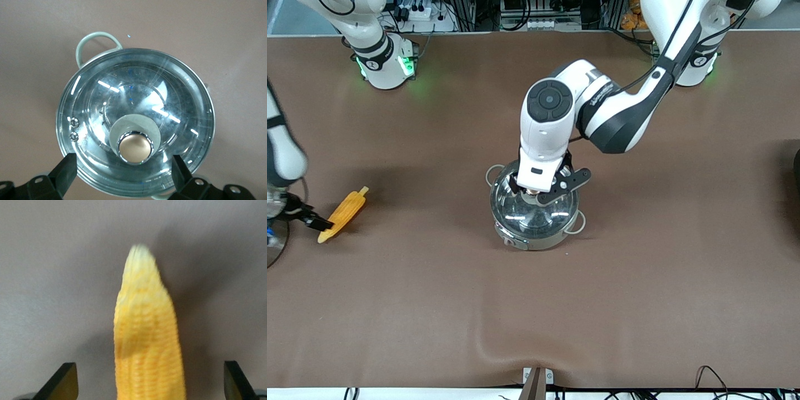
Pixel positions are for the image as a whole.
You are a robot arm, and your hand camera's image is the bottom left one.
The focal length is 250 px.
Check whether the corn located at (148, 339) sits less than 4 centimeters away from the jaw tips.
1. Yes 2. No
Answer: 1. Yes
